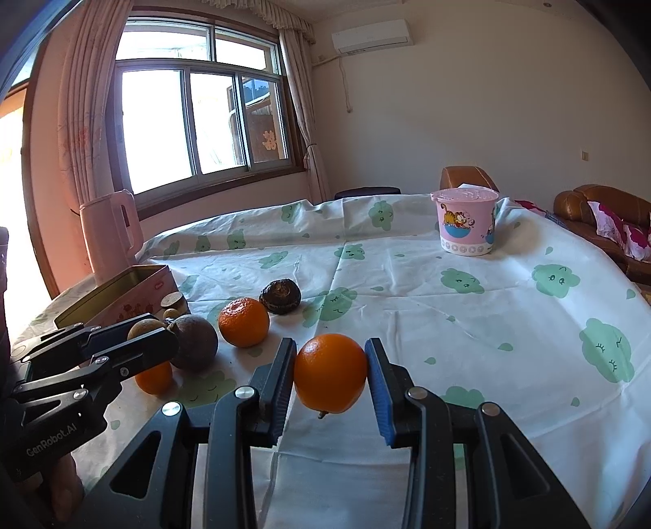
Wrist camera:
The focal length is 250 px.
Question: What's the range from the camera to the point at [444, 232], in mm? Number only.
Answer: 331

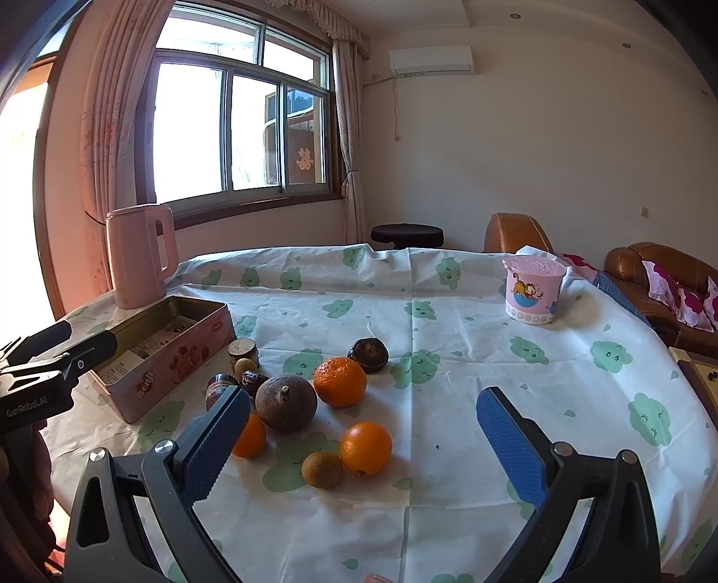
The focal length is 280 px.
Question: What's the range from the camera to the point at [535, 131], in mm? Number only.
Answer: 1662

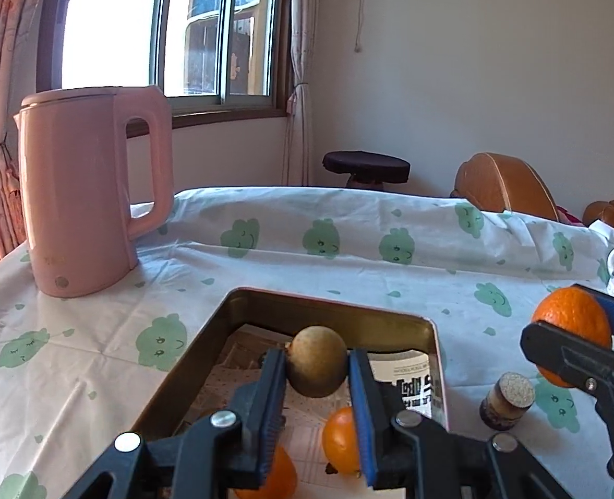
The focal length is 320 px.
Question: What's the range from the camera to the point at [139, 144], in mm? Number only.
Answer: 1122

